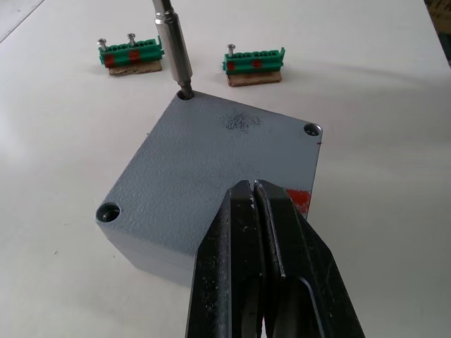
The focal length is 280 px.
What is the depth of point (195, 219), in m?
0.10
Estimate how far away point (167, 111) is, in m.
0.13
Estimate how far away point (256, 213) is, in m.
0.08
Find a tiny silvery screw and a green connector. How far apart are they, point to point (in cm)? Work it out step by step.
Tiny silvery screw: pixel (102, 42), depth ≈ 20.8 cm
Green connector: pixel (256, 61), depth ≈ 21.6 cm
Difference across the image ≈ 11.7 cm
Depth difference = 21.6 - 20.8 = 0.8 cm
Total distance = sqrt(difference across the image^2 + depth difference^2) = sqrt(11.7^2 + 0.8^2) = 11.7 cm
